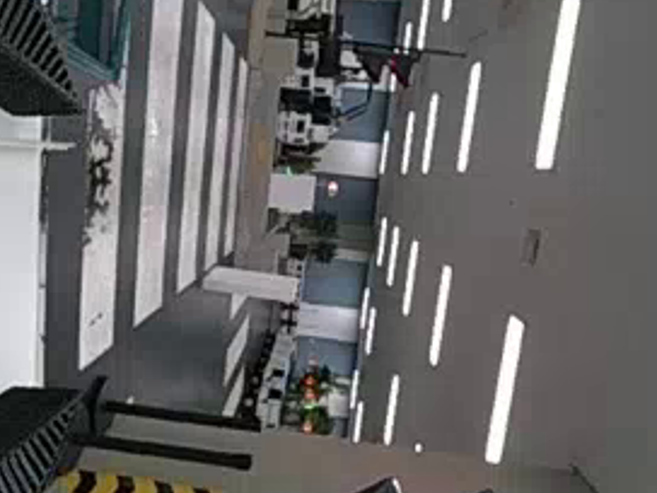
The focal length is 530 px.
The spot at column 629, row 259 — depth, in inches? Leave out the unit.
114
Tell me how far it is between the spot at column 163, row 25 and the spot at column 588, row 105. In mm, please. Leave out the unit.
2725
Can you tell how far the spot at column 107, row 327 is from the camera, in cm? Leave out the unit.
272
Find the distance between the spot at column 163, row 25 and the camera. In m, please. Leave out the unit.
3.07
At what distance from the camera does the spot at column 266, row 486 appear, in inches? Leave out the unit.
101
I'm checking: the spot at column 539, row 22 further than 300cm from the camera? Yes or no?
yes
